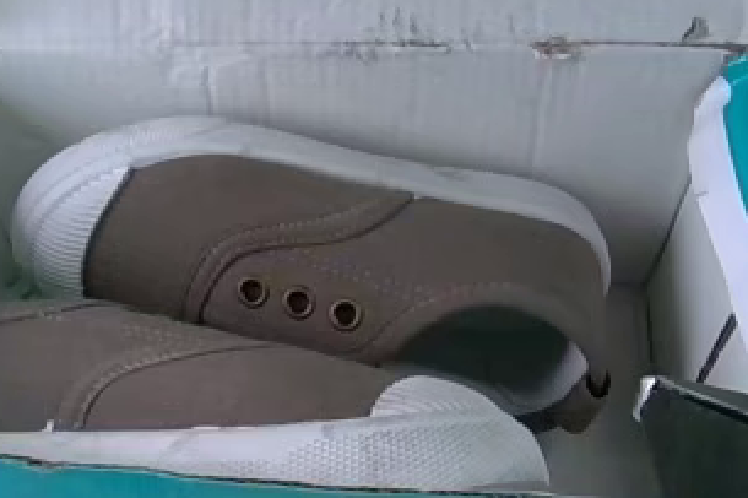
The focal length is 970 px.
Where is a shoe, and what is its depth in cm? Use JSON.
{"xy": [251, 231], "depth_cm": 23.8}
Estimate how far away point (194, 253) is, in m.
0.240
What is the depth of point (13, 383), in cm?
22.5
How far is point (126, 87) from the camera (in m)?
0.260
